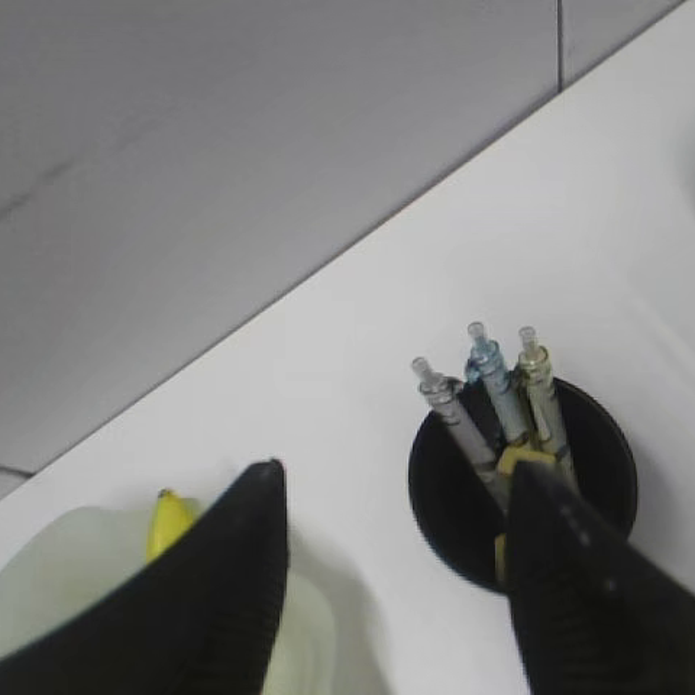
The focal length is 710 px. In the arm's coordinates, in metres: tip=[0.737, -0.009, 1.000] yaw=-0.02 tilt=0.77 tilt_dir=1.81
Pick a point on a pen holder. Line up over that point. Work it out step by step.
Pen holder: at (459, 520)
Going straight down, the gripper lands at: (484, 566)
Offset right in the picture ~ -0.009 m
Offset up in the picture ~ 0.017 m
Picture right, in the arm's axes = (cos(yaw), sin(yaw)) = (cos(-0.02), sin(-0.02)) = (1.000, -0.020)
Picture up, in the arm's axes = (-sin(yaw), cos(yaw)) = (0.020, 1.000)
Move = offset right * picture right + offset up * picture up = -0.009 * (1.000, -0.020) + 0.017 * (0.020, 1.000) = (-0.009, 0.017) m
Target = tip + move = (0.737, -0.009) + (-0.009, 0.017) = (0.728, 0.008) m
Distance to move = sqrt((-0.009)**2 + 0.017**2) = 0.019 m
Lined up already (within 0.02 m)? 0.019 < 0.02, so yes
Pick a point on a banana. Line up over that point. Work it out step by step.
Banana: at (173, 514)
Going straight down, the gripper lands at: (484, 566)
Offset right in the picture ~ -0.140 m
Offset up in the picture ~ 0.023 m
Picture right, in the arm's axes = (cos(yaw), sin(yaw)) = (cos(-0.02), sin(-0.02)) = (1.000, -0.020)
Picture up, in the arm's axes = (-sin(yaw), cos(yaw)) = (0.020, 1.000)
Move = offset right * picture right + offset up * picture up = -0.140 * (1.000, -0.020) + 0.023 * (0.020, 1.000) = (-0.140, 0.026) m
Target = tip + move = (0.737, -0.009) + (-0.140, 0.026) = (0.597, 0.017) m
Distance to move = sqrt((-0.140)**2 + 0.026**2) = 0.142 m
Lined up already (within 0.02 m)? 0.142 >= 0.02, so no
